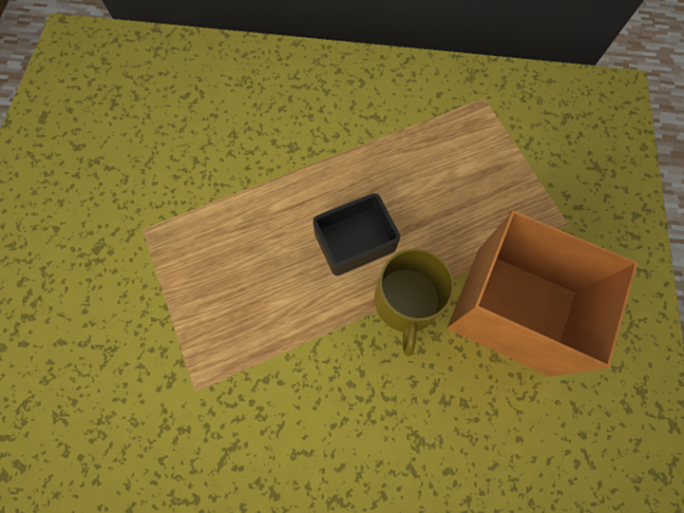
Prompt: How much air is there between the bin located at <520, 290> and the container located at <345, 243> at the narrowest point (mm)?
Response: Approx. 104 millimetres

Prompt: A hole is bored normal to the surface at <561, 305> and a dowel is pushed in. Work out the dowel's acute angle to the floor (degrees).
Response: Approx. 90°

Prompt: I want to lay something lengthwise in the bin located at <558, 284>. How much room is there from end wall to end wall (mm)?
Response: Approx. 138 millimetres

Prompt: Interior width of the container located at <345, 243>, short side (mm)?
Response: Approx. 67 millimetres

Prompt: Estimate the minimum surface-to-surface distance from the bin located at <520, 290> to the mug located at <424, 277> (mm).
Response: Approx. 18 millimetres

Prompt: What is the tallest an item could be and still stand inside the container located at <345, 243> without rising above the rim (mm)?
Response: Approx. 37 millimetres

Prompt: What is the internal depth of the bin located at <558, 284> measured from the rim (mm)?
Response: Approx. 128 millimetres

